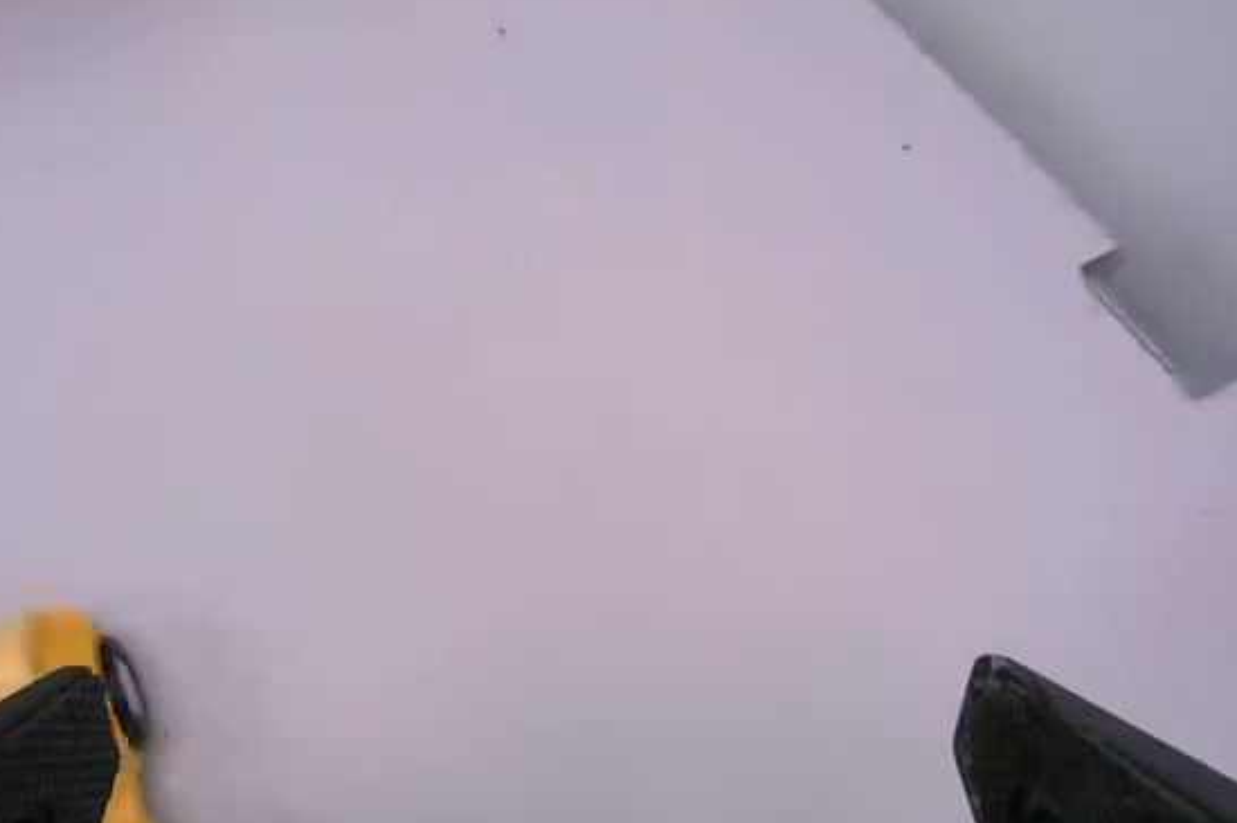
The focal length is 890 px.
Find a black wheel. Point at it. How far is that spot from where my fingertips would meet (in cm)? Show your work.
Where the fingertips would meet: at (533, 711), depth ≈ 9.5 cm
Black wheel: at (122, 680), depth ≈ 20.5 cm
Ahead = object depth − fingertip depth = 20.5 − 9.5 = 11.0 cm
Right of the fingertips ≈ -9.5 cm
Down from the fingertips ≈ 3.4 cm
Total distance = √(ahead² + right² + down²) = √(11.0² + (-9.5)² + 3.4²) = 14.9 cm
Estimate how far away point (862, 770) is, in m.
0.239
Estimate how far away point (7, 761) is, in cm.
7.7
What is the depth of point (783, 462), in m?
0.282
